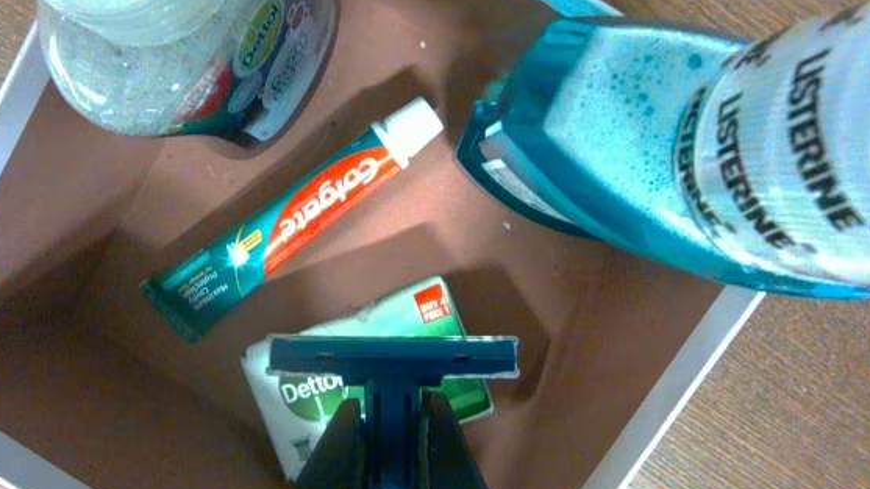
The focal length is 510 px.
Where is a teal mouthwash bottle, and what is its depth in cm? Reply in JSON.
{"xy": [673, 149], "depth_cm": 7.7}
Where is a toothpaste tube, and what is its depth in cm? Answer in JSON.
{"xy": [291, 219], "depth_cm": 20.4}
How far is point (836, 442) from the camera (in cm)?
21.5
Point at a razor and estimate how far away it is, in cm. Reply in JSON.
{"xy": [392, 360], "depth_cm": 8.4}
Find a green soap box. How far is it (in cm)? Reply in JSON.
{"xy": [416, 308], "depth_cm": 19.6}
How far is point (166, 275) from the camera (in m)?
0.218
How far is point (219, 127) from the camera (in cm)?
15.2
